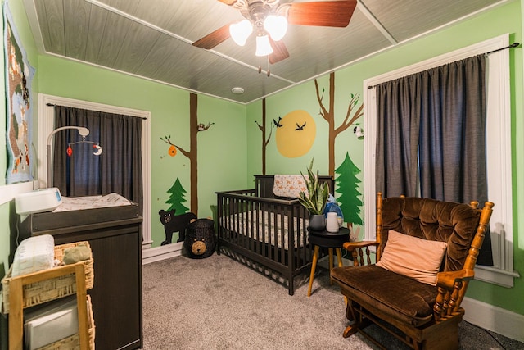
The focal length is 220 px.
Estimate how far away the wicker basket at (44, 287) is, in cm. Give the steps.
Opposite edges: (2, 288), (93, 261)
Real size ≈ 37.3 cm
Size in pixels = √((93 − 2)² + (288 − 261)²) = 95 px
Distance = focal length × real size ÷ size in pixels = 220 × 37.3 ÷ 95 = 86.4 cm
